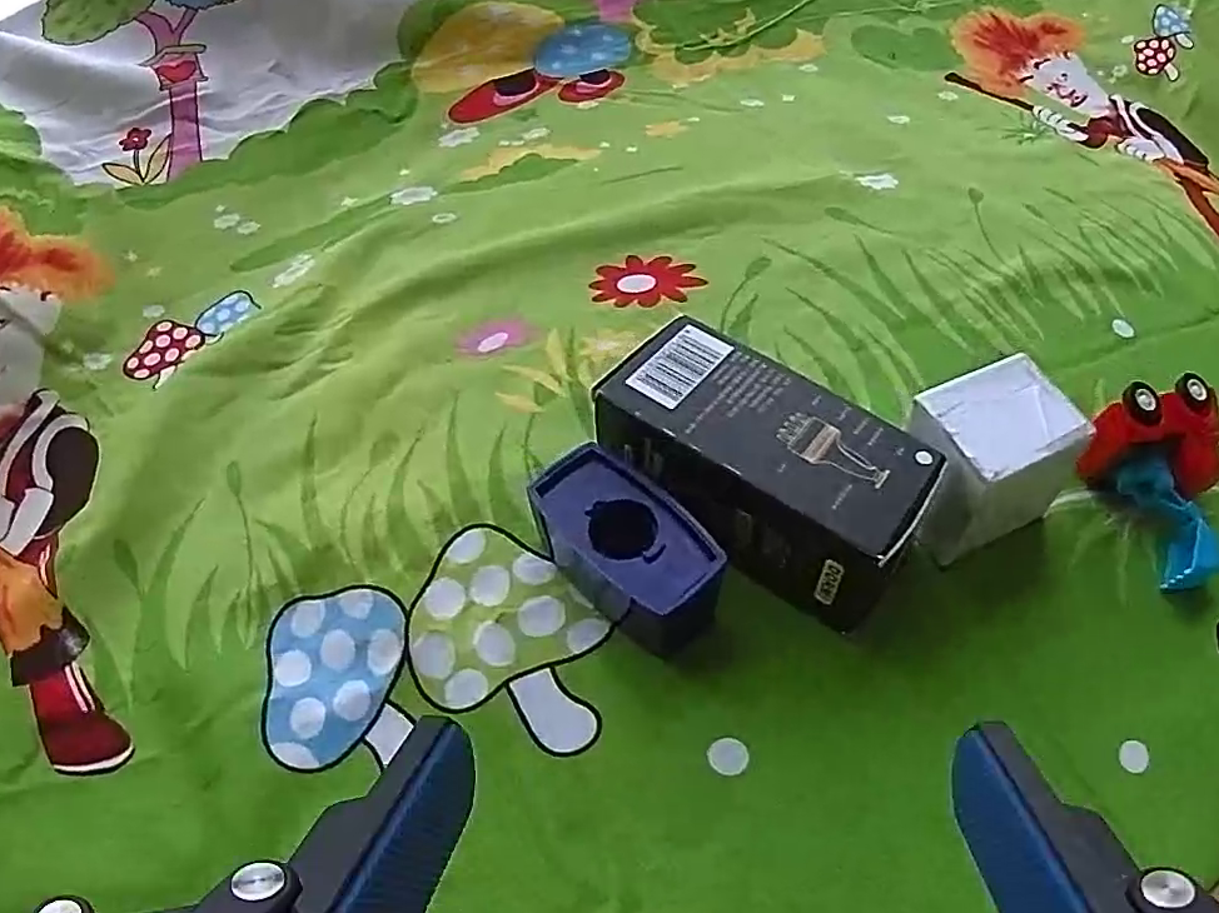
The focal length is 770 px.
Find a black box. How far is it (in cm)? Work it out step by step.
Position in the image: (802, 487)
Edge pixels: (608, 375), (905, 550)
Size in the image = sqrt((905 - 608)^2 + (550 - 375)^2) = 345 px
Real size: about 8.5 cm
Distance = focal length * real size / size in the image = 770 * 8.5 / 345 = 19.0 cm
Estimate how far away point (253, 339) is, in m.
0.250
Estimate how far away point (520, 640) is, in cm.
19.4
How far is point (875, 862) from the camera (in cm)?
16.8
